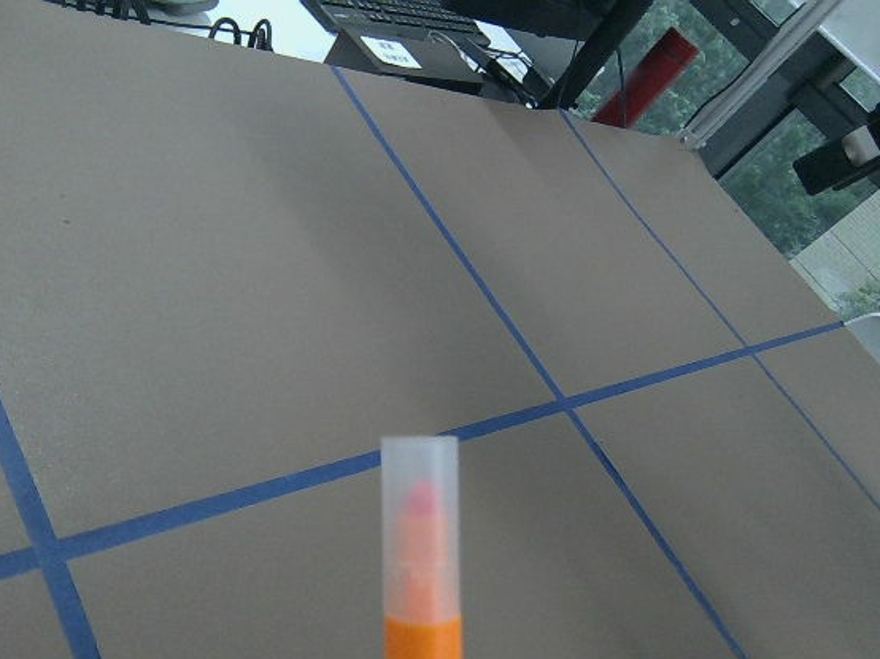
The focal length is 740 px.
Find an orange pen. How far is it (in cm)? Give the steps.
Position in the image: (424, 635)
Opposite edges: (384, 599), (460, 598)
Apparent size = sqrt((460 - 384)**2 + (599 - 598)**2) = 76 px
Physical size ~ 1.5 cm
Depth = focal length * physical size / apparent size = 740 * 1.5 / 76 = 14.6 cm
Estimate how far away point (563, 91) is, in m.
1.102
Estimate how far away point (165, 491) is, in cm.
34.4
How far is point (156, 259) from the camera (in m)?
0.431
